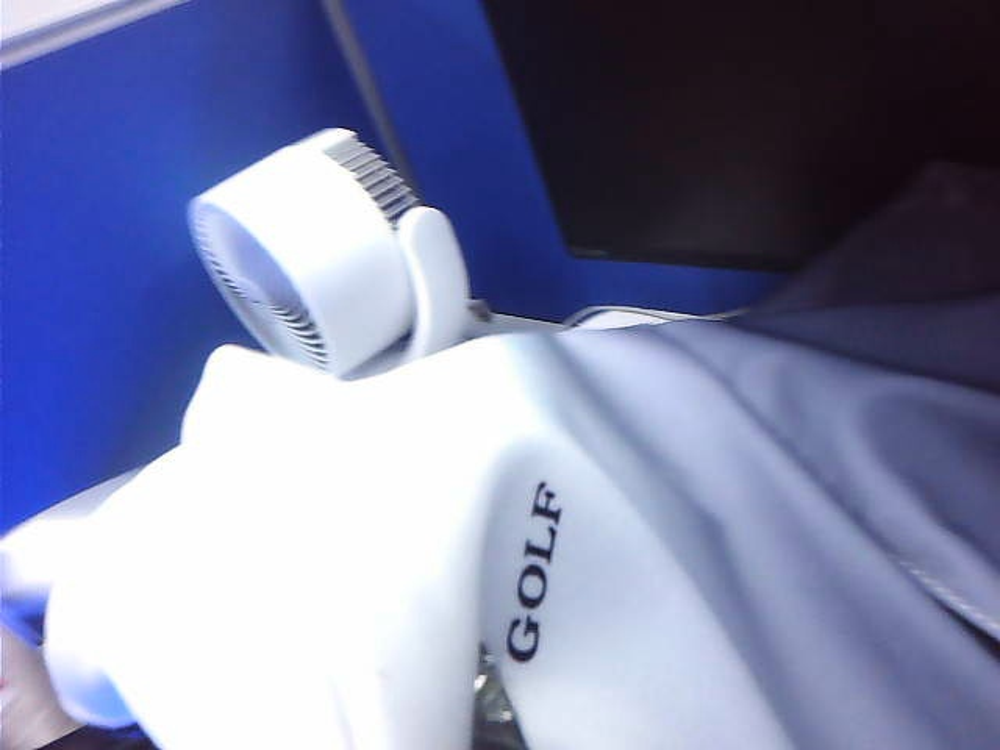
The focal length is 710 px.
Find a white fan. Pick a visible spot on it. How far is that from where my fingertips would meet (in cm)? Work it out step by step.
Where the fingertips would meet: pixel (442, 649), depth ≈ 9.6 cm
White fan: pixel (317, 242), depth ≈ 60.5 cm
Ahead = object depth − fingertip depth = 60.5 − 9.6 = 50.9 cm
Right of the fingertips ≈ -15.3 cm
Down from the fingertips ≈ -14.8 cm
Total distance = √(ahead² + right² + down²) = √(50.9² + (-15.3)² + (-14.8)²) = 55.2 cm
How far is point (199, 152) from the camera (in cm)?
72.4
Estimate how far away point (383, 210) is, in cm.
64.1
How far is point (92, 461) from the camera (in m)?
0.699
